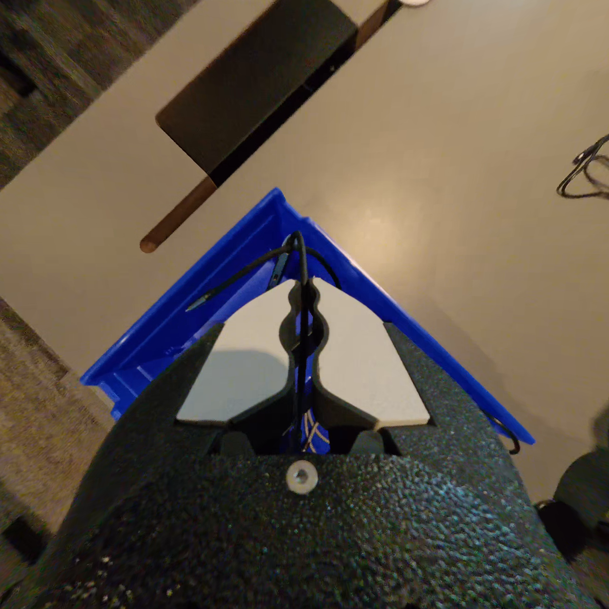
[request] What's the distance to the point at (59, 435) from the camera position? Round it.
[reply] 1.06 m, roughly.
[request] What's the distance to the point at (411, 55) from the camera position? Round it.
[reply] 0.31 m, roughly.
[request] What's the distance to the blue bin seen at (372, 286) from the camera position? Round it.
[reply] 0.20 m, roughly.
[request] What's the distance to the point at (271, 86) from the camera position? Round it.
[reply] 0.31 m, roughly.
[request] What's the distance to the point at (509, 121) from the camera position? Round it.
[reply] 0.31 m, roughly.
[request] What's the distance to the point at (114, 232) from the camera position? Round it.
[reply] 0.30 m, roughly.
